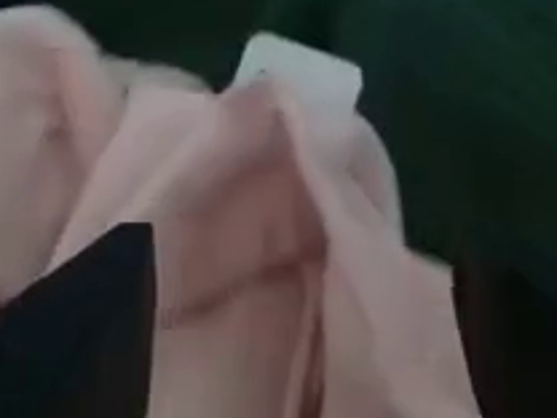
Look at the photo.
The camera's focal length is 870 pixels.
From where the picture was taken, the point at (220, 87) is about 22.1 cm away.
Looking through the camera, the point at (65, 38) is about 18.8 cm away.
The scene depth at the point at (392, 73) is 20.0 cm.
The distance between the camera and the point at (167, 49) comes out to 24.0 cm.
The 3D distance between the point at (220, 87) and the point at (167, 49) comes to 2.8 cm.
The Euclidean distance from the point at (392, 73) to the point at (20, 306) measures 13.6 cm.
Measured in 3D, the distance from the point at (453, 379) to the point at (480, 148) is 6.1 cm.
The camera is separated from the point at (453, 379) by 15.5 cm.
